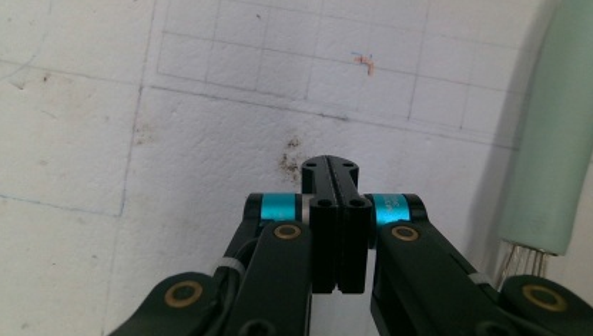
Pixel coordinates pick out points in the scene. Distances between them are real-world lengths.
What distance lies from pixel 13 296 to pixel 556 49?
26.6 cm

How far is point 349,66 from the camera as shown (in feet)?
0.454

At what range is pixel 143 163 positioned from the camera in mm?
142

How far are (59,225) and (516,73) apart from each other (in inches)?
8.68

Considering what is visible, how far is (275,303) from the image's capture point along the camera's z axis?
0.165 ft

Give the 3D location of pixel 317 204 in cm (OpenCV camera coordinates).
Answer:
(0.5, 0.9, 7.6)

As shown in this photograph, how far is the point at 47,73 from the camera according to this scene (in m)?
0.144

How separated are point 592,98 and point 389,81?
7.6 cm

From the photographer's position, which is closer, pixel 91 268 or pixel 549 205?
pixel 549 205

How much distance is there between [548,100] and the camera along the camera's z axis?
0.129m

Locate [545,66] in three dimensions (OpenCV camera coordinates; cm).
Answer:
(10.7, -4.4, 13.2)

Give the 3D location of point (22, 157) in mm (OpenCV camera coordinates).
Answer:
(-130, -5, 145)

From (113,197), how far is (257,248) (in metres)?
0.110

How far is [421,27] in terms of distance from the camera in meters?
0.137

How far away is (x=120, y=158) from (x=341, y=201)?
0.114 meters

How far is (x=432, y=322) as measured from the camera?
0.047 meters

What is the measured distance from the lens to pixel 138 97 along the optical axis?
0.143m

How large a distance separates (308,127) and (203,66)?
0.184 ft

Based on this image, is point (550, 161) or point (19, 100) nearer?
point (550, 161)

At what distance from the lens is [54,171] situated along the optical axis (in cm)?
14.4
